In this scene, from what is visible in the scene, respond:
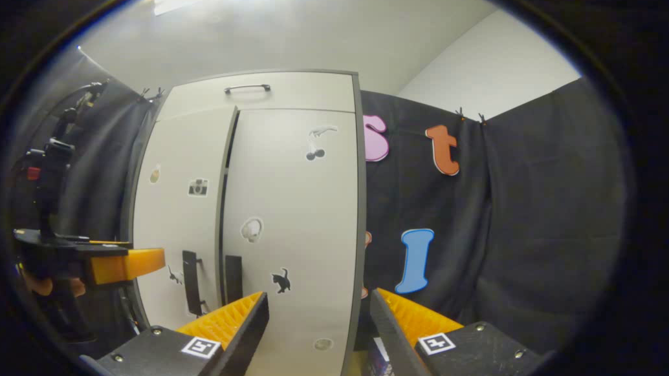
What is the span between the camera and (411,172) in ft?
2.423

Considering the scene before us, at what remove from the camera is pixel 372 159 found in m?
0.722

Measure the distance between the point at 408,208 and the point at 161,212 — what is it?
2.445ft

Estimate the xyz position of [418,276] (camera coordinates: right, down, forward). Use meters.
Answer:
(0.354, 0.396, 0.720)

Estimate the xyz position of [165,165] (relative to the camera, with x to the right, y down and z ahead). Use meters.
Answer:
(-0.318, -0.060, 0.295)

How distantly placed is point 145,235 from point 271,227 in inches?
10.37

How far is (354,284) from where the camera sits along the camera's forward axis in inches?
13.73

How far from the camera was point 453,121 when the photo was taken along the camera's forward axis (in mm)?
794

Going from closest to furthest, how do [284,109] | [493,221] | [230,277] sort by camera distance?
[230,277], [284,109], [493,221]

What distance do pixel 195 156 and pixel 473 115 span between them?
4.030ft

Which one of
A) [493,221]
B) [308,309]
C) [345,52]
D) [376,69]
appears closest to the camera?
[308,309]

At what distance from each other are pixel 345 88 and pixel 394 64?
1288 millimetres

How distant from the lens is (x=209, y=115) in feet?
1.076

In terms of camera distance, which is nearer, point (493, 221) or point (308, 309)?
point (308, 309)

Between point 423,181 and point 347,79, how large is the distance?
504 mm

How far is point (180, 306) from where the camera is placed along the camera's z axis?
0.812ft

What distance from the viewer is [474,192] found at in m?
0.728

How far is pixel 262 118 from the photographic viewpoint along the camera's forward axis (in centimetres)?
37.8

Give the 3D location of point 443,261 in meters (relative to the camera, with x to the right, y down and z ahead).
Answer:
(0.462, 0.329, 0.722)

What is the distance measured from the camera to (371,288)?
0.697m

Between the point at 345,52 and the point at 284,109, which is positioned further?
the point at 345,52

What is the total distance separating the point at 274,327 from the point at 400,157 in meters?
0.718

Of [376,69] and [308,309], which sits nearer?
[308,309]
